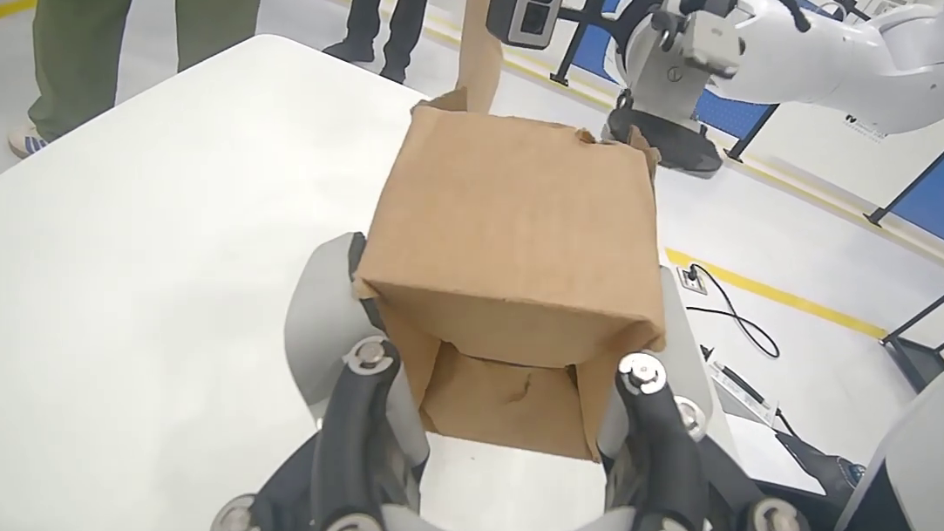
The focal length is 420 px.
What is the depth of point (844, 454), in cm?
132.7
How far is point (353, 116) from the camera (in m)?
0.483
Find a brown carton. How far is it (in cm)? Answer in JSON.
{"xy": [511, 271], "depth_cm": 10.6}
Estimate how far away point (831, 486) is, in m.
0.672
